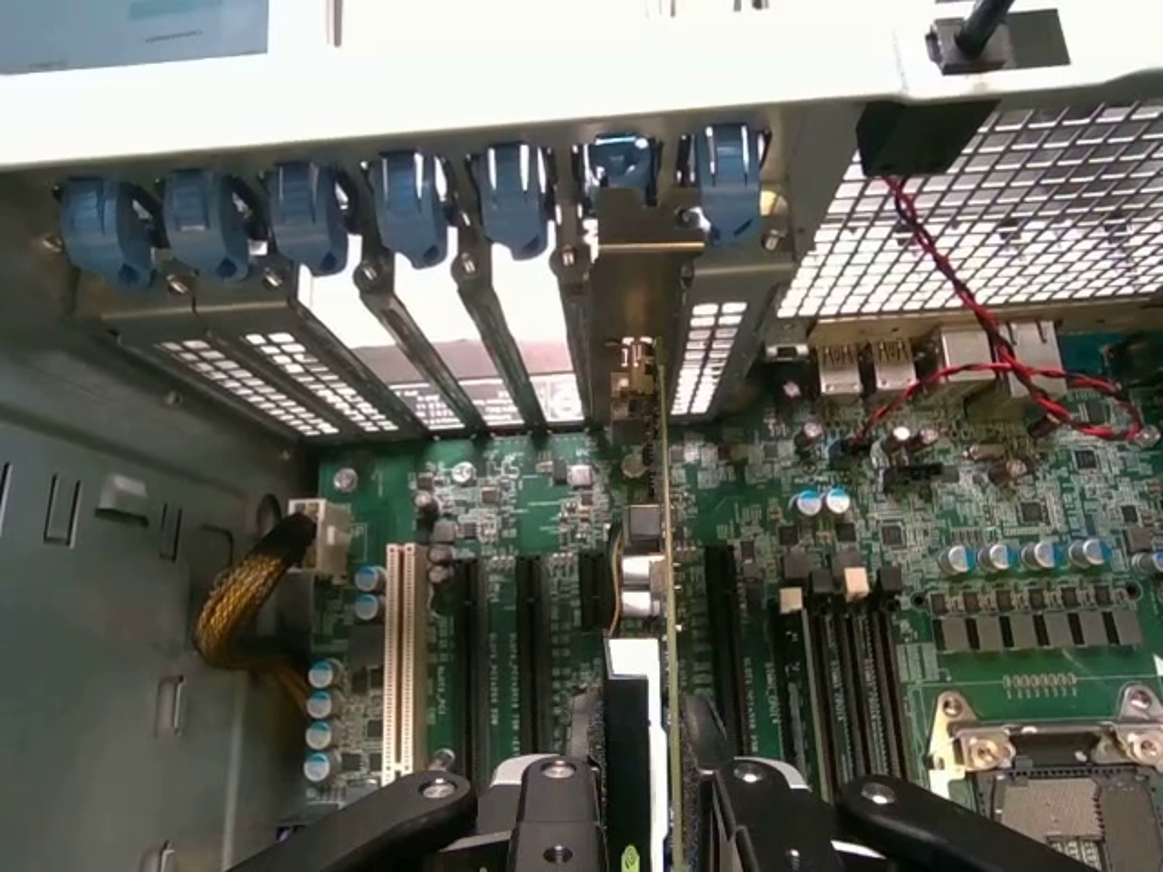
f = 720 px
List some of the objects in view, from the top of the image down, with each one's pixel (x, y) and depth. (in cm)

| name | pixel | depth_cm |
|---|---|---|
| blue plastic clip | [729, 158] | 13.0 |
| blue plastic clip | [620, 160] | 13.6 |
| blue plastic clip | [509, 180] | 13.1 |
| blue plastic clip | [306, 217] | 13.4 |
| blue plastic clip | [202, 218] | 13.4 |
| blue plastic clip | [411, 220] | 13.3 |
| blue plastic clip | [102, 229] | 13.5 |
| black yellow cable bundle | [237, 596] | 17.2 |
| green motherboard | [829, 614] | 22.2 |

